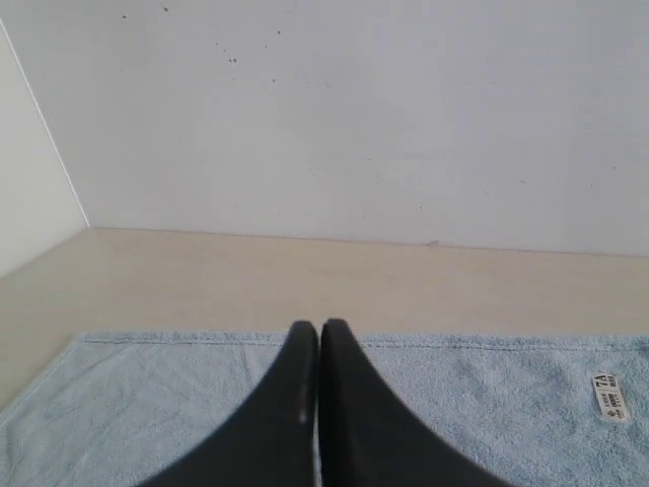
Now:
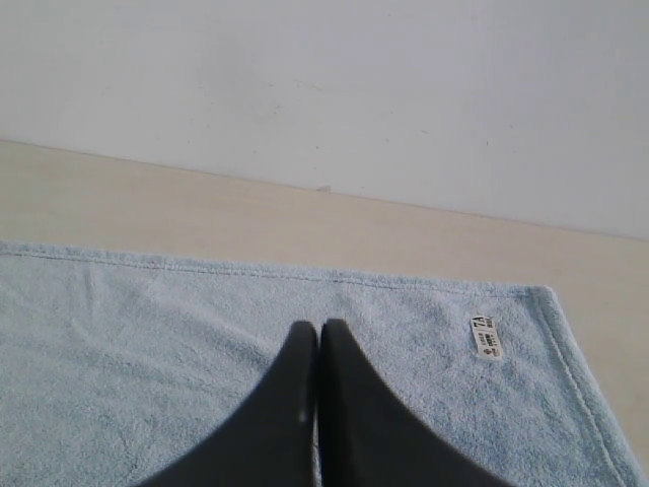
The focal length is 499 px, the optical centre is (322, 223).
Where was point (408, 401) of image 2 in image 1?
[535, 469]
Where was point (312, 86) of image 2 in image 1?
[409, 157]
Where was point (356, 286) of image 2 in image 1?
[475, 351]
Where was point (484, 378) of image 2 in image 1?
[609, 443]
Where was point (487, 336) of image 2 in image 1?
[610, 396]
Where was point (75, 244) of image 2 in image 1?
[230, 327]
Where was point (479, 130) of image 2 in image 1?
[580, 176]
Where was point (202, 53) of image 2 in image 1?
[308, 143]
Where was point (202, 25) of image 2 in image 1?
[305, 121]
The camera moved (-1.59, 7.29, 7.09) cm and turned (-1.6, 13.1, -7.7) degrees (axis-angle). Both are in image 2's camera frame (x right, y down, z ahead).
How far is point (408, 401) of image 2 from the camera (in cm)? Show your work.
In image 1: (535, 469)
Lens distortion: small
Corrected for the turn = (535, 469) rotated by (1.6, -13.1, 7.7) degrees = (378, 455)
Parallax in y = 455 - 401 = 54 px
Pixels from centre = 455 - 223 = 232 px
Depth = (focal length * move down - pixels from centre * move ahead) / parallax = (499 * 7.29 - 232 * 7.09) / 54 = (3637.71 - 1644.88) / 54 = 1992.83 / 54 = 36.9 cm
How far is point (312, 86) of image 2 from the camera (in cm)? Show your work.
In image 1: (409, 157)
Lens distortion: small
Corrected for the turn = (409, 157) rotated by (1.6, -13.1, 7.7) degrees = (303, 148)
Parallax in y = 148 - 86 = 62 px
Pixels from centre = 148 - 223 = -75 px
Depth = (focal length * move down - pixels from centre * move ahead) / parallax = (499 * 7.29 - (-75) * 7.09) / 62 = (3637.71 - (-531.75)) / 62 = 4169.46 / 62 = 67.2 cm
